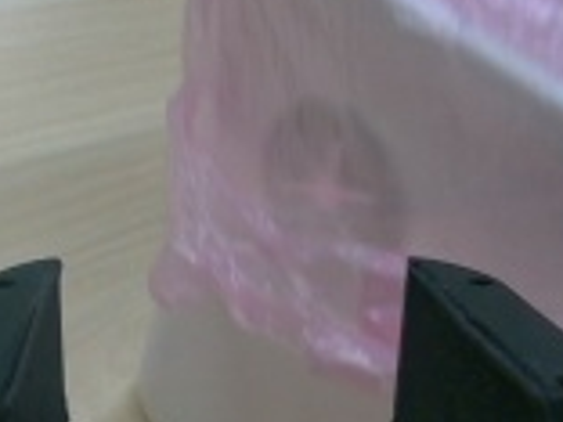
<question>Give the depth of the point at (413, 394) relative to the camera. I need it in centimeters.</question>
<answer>10 centimeters.</answer>
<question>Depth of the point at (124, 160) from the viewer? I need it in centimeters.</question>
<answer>33 centimeters.</answer>
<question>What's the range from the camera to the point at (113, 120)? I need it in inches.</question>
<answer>14 inches.</answer>
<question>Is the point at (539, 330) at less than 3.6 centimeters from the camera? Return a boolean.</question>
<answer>False</answer>
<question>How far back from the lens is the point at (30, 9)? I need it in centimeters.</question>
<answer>41 centimeters.</answer>
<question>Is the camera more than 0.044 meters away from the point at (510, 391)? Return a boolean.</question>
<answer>True</answer>
